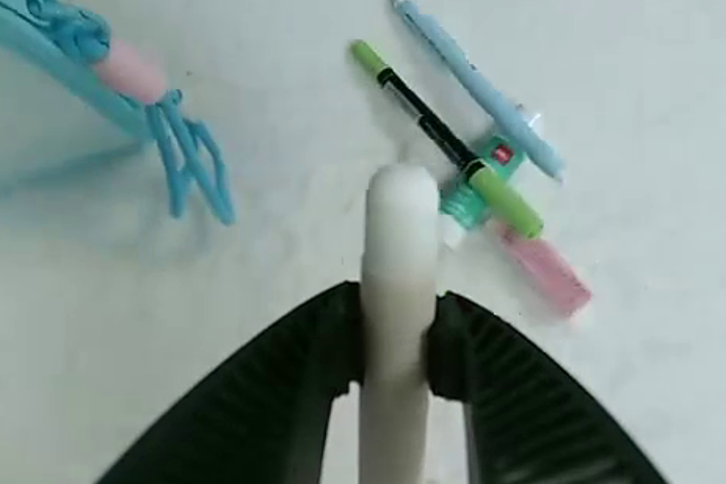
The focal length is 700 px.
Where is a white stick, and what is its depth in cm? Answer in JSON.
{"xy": [395, 387], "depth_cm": 13.7}
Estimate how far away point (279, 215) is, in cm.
35.3
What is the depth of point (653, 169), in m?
0.36
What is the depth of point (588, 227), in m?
0.35
